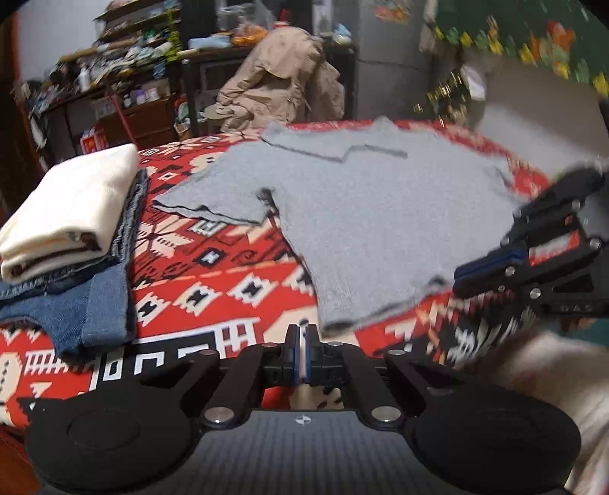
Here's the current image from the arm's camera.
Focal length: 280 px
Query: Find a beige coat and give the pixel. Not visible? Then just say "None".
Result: (273, 80)
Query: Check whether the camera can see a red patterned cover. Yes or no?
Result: yes
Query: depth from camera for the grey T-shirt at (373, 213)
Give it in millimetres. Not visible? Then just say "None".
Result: Somewhere near 297 millimeters.
